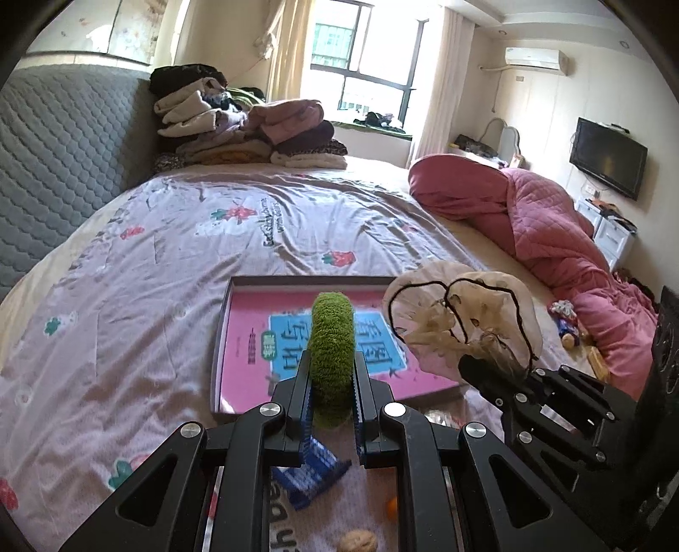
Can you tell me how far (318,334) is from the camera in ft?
0.348

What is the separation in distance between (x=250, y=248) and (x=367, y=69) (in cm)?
352.4

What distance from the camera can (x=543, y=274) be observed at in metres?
0.606

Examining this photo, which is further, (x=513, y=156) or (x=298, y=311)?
(x=513, y=156)

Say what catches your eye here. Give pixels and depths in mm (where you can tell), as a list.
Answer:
- blue packet (312, 476): 178 mm
- pink book (272, 336): 333 mm
- pink quilt (552, 221): 582 mm
- green fuzzy ring (332, 353)
- walnut (359, 542)

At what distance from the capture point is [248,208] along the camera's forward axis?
2.044 feet

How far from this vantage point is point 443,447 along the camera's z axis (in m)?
0.063

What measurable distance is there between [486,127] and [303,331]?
142.16 inches

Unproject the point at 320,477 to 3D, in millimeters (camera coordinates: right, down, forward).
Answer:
(-12, 154, 177)

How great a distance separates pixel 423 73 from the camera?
7.707ft

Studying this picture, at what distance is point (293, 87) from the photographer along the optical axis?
1.905 meters

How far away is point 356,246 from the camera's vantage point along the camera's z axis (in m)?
0.566

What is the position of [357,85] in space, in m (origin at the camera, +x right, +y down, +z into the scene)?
(0.287, -2.715, 2.671)

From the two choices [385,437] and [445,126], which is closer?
[385,437]

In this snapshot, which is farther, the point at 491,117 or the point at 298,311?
the point at 491,117

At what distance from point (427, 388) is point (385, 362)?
0.212 ft

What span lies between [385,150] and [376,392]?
315.4 cm

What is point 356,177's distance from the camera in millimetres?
1083
